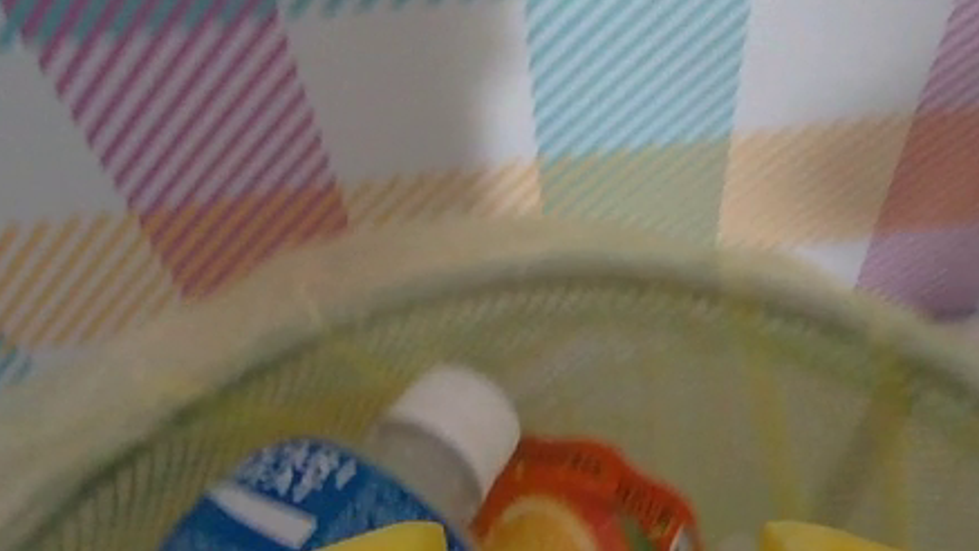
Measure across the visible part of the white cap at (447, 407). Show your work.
Real span ≈ 2.9 cm
Endpoints: (414, 382), (509, 453)
Span in pixels = √((509 - 414)² + (453 - 382)²) = 119 px
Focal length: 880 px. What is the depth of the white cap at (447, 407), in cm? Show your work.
Depth = focal length × real span / span in pixels = 880 × 2.9 / 119 = 21.4 cm
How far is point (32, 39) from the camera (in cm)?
30.2
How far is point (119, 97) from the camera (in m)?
0.327
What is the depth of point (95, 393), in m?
0.181
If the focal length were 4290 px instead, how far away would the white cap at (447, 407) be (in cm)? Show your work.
Depth = focal length × real span / span in pixels = 4290 × 2.9 / 119 = 104.5 cm
